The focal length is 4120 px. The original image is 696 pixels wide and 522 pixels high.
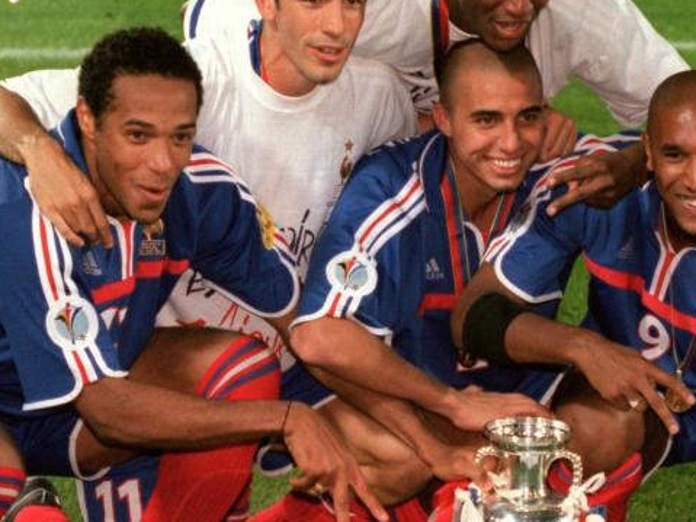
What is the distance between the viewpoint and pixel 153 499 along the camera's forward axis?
8460 millimetres

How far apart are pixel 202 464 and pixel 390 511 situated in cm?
78

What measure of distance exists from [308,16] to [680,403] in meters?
1.26

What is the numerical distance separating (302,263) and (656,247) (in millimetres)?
959

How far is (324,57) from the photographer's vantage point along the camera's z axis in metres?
9.11

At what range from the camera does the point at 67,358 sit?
7984 mm

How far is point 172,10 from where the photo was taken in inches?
826

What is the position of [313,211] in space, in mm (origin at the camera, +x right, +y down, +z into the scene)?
(-80, -113, 9476)

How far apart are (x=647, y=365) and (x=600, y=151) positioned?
66 centimetres

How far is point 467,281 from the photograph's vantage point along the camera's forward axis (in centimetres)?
921

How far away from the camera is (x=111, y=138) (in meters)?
8.11

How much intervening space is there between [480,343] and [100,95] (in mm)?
1079

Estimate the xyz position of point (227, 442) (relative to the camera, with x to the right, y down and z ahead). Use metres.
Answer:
(-0.24, 0.35, 8.06)

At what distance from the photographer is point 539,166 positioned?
9.33 m

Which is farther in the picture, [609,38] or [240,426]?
[609,38]

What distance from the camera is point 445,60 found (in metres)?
9.34

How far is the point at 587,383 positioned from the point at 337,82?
104 cm

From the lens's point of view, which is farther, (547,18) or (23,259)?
(547,18)

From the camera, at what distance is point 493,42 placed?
9.21 metres

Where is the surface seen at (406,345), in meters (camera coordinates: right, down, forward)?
(0.13, 0.19, 9.23)
